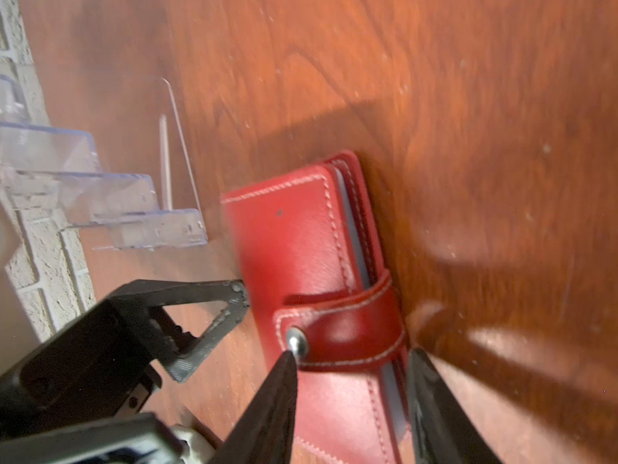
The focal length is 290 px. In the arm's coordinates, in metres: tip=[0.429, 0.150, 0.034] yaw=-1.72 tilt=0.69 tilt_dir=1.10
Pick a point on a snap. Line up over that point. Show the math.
Snap: pixel (297, 342)
Going straight down, the gripper lands at: (348, 366)
Error right in the picture: about -0.018 m
Error up in the picture: about 0.004 m
Picture right, in the arm's axes = (cos(yaw), sin(yaw)) = (cos(-1.72), sin(-1.72)) = (-0.149, -0.989)
Picture up, in the arm's axes = (-sin(yaw), cos(yaw)) = (0.989, -0.149)
Move = error right * picture right + error up * picture up = -0.018 * (-0.149, -0.989) + 0.004 * (0.989, -0.149) = (0.007, 0.017) m
Target = tip + move = (0.429, 0.150) + (0.007, 0.017) = (0.436, 0.167) m
Distance to move = sqrt(0.007^2 + 0.017^2) = 0.018 m
Already lined up (within 0.02 m)? 0.018 < 0.02, so yes
